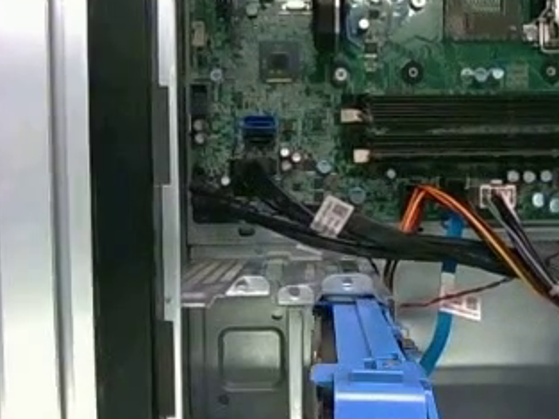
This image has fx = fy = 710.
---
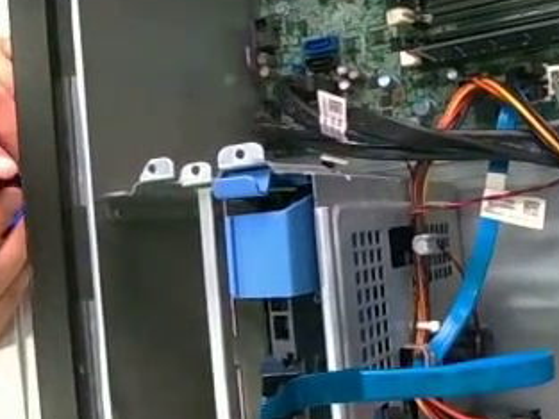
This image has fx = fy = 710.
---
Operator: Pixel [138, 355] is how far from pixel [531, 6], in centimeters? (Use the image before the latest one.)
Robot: Approx. 27.9 cm.
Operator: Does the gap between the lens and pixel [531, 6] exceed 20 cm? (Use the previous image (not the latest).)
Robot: Yep.
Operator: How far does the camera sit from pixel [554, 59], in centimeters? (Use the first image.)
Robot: Approx. 37.4 cm.
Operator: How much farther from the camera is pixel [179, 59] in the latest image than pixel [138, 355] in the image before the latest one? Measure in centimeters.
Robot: 8.2 cm.
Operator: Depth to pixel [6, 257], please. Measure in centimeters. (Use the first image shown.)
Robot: Approx. 41.2 cm.
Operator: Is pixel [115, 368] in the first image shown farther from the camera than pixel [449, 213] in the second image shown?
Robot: Nope.
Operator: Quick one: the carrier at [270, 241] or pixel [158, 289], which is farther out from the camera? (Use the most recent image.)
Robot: Pixel [158, 289].
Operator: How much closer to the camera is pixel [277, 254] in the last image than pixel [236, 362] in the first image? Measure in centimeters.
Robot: 18.4 cm.
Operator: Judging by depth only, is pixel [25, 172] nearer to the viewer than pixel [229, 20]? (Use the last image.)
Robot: Yep.
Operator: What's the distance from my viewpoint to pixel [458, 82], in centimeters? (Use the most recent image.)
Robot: Approx. 32.5 cm.
